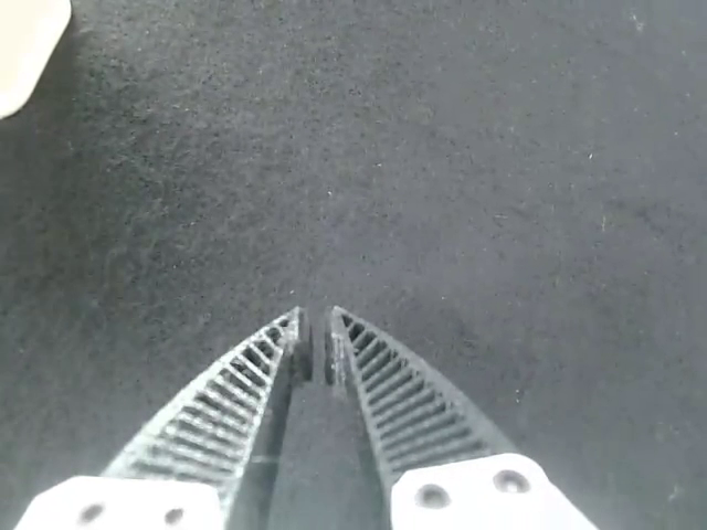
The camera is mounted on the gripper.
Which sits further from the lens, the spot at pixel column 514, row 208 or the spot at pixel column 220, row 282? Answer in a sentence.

The more distant is the spot at pixel column 514, row 208.

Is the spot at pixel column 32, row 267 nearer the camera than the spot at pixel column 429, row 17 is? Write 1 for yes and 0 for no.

1

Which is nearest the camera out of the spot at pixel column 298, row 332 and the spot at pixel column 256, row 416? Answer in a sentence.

The spot at pixel column 256, row 416 is nearer.

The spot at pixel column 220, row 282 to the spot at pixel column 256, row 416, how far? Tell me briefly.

Around 8.9 cm.

